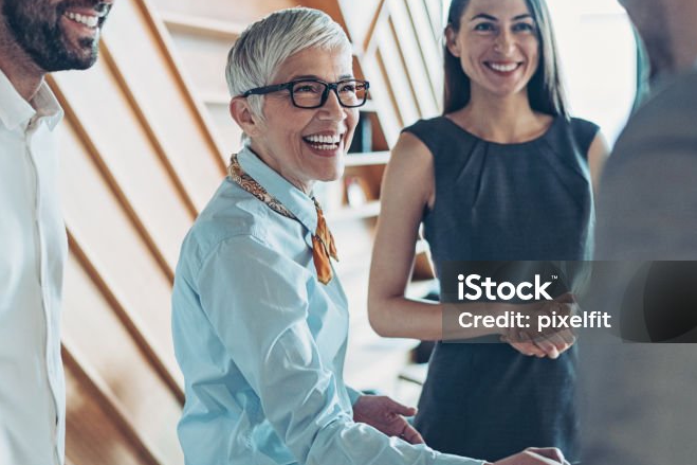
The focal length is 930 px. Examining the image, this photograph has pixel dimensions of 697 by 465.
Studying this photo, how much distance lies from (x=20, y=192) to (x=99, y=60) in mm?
1395

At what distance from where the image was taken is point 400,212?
6.11ft

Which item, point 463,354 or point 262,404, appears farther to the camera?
point 463,354

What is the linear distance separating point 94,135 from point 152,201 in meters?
0.35

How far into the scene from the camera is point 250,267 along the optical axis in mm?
1359

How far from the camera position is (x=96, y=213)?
2541mm

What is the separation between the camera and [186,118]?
2995 millimetres

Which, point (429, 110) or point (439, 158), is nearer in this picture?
point (439, 158)

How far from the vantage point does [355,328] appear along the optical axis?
4.37m

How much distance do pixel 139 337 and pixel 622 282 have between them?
215 centimetres

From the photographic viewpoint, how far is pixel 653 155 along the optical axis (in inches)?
23.9

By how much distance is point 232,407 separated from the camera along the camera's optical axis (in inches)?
57.2

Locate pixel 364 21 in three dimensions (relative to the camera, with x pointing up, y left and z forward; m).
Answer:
(1.03, -0.08, 4.50)

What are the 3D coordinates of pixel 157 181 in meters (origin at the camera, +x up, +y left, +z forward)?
(0.16, 0.59, 2.84)

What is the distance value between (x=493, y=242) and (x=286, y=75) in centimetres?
53

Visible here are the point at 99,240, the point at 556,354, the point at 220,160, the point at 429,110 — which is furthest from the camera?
the point at 429,110

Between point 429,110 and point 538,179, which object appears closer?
point 538,179

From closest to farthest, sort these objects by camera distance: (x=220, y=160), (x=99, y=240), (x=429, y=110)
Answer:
(x=99, y=240) → (x=220, y=160) → (x=429, y=110)

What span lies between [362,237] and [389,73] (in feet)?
3.12

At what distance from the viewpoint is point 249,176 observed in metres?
1.52

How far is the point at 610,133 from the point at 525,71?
1.86 metres

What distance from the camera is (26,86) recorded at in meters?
1.37

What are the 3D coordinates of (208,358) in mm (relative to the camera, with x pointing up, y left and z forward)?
(-195, 218, 1456)
